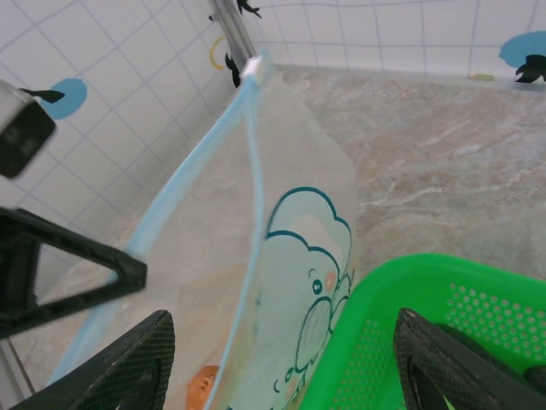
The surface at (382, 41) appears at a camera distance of 580 mm.
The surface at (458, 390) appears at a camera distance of 61 mm.
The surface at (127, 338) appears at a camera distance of 74 mm.
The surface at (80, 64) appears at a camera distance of 561 mm.
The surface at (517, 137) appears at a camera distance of 419 mm.
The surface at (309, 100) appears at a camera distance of 628 mm.
